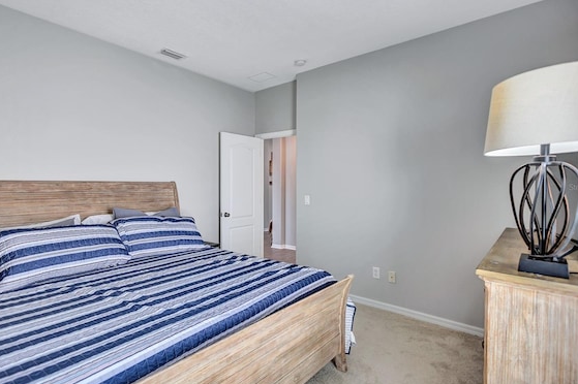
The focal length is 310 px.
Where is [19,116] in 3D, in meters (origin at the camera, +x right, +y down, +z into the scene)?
(-2.11, -0.59, 2.33)

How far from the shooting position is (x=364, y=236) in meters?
3.30

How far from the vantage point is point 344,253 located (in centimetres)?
346

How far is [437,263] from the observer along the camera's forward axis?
2.87 meters

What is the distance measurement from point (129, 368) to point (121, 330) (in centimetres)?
22

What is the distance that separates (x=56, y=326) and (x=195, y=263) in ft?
3.48

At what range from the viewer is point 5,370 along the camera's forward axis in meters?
0.96

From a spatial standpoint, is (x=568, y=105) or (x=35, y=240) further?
(x=35, y=240)

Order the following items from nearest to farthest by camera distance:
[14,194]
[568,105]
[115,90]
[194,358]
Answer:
1. [568,105]
2. [194,358]
3. [14,194]
4. [115,90]

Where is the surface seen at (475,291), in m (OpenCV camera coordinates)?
(1.55, 0.83, 2.69)

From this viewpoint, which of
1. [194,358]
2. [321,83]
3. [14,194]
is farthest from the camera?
[321,83]

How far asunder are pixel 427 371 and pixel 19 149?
342 centimetres

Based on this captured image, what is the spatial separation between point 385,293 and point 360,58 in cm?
244

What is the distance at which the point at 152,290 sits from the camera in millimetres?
1684

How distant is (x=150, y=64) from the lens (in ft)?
10.5

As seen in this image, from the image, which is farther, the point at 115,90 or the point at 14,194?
the point at 115,90

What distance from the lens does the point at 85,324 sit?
4.18ft

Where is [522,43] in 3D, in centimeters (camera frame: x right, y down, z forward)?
(179, -114, 245)

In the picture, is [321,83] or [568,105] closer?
[568,105]

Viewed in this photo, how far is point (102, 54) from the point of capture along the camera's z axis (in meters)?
2.81

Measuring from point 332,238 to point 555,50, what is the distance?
8.06ft

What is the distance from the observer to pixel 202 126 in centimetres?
376

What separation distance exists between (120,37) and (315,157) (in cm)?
230
